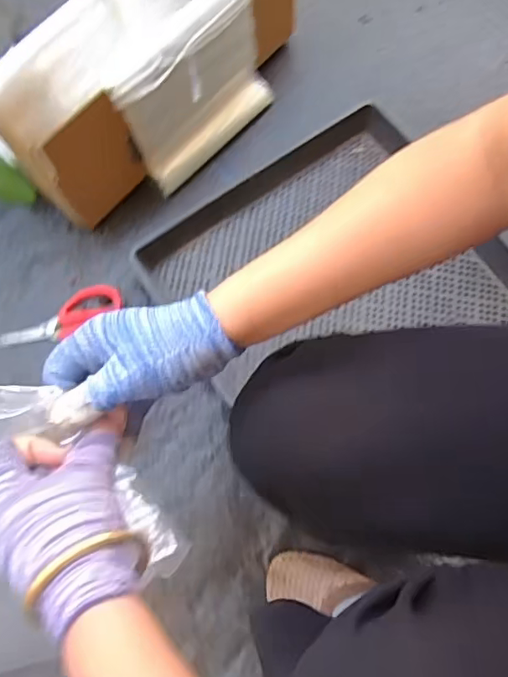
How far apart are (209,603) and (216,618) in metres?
0.018

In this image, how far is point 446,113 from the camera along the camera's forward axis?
2.676ft

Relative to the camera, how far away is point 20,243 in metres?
0.777

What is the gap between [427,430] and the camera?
396 mm

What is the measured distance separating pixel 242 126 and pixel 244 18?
167mm

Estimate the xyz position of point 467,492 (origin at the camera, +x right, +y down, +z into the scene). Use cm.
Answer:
(14.4, 10.2, 38.3)

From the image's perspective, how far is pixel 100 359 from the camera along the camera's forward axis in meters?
0.361

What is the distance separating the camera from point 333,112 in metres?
0.815

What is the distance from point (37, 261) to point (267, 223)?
345 mm

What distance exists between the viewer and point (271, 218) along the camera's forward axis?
77.4 cm

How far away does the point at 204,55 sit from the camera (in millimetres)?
657

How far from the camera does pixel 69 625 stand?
271 millimetres

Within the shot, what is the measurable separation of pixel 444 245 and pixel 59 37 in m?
0.558

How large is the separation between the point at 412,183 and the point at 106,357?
229mm

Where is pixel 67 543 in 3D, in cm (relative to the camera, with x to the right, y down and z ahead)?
(-9.9, 10.6, 28.9)

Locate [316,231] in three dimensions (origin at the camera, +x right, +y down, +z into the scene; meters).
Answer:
(0.041, -0.073, 0.363)

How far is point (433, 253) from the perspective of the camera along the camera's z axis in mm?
370
